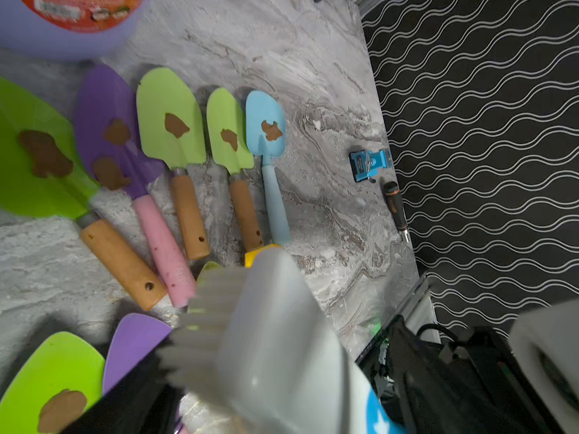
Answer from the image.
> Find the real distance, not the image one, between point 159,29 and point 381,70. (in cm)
60.4
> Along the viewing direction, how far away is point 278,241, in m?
0.318
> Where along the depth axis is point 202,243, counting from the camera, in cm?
24.1
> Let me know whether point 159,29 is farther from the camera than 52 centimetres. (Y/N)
N
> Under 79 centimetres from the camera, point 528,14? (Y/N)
Y
